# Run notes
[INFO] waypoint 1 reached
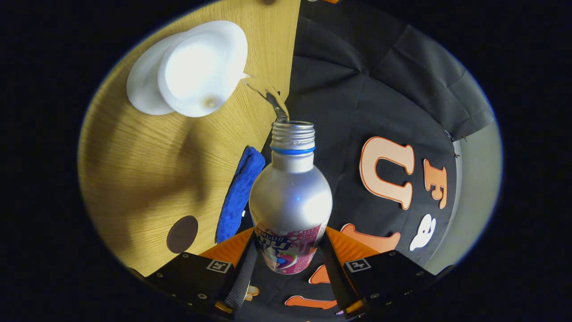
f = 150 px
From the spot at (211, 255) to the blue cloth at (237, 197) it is 0.230 m.
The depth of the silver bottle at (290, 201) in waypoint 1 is 0.081 m.
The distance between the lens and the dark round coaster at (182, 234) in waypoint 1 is 0.145 m.
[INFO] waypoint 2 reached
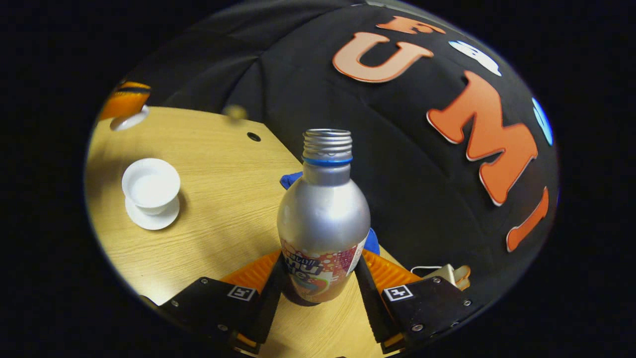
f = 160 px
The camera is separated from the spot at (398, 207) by 0.339 m.
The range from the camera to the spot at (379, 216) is 0.373 m.
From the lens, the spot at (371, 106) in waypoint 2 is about 0.323 m away.
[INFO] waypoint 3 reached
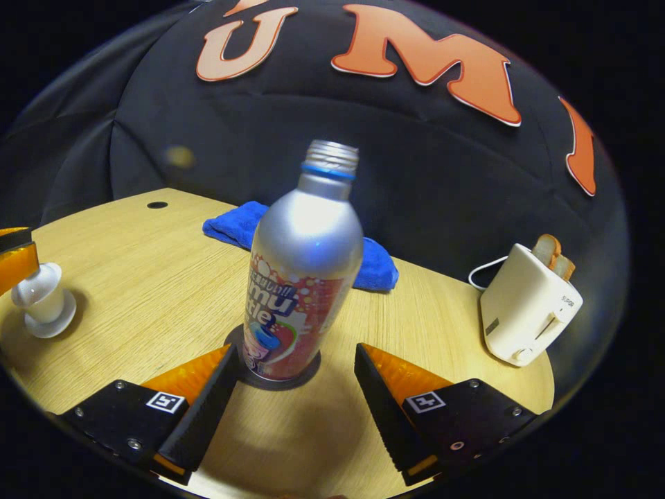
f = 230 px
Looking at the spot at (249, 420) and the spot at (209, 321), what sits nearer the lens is the spot at (249, 420).
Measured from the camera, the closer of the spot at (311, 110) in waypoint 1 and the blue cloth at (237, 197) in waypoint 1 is the blue cloth at (237, 197) in waypoint 1.
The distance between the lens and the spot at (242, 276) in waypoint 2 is 0.082 m.
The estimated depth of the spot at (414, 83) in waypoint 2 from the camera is 0.245 m.
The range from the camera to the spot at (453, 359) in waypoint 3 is 0.222 m.
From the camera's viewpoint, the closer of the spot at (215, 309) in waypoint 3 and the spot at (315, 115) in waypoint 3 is the spot at (215, 309) in waypoint 3.
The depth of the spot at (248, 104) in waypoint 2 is 0.511 m.
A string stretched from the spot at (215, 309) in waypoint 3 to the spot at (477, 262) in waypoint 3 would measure 0.443 m.
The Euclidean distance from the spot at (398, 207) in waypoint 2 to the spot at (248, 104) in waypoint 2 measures 0.649 m.
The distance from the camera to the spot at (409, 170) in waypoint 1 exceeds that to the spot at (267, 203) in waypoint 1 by 0.313 m.
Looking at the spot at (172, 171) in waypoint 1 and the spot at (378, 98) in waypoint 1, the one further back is the spot at (378, 98) in waypoint 1.
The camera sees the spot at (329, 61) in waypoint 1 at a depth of 0.426 m.
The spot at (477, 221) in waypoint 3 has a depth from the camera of 0.319 m.
